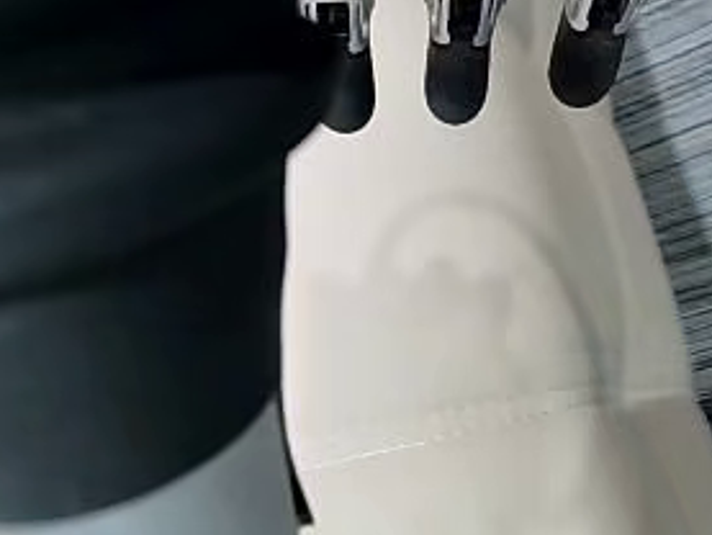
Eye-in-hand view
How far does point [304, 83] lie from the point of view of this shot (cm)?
5.8 centimetres
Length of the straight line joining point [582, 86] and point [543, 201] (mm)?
176 millimetres
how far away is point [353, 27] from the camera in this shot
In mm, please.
142 millimetres
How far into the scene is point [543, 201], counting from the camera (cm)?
34.4 centimetres
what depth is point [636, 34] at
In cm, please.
59.9 centimetres
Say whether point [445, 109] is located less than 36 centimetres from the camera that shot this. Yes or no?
Yes
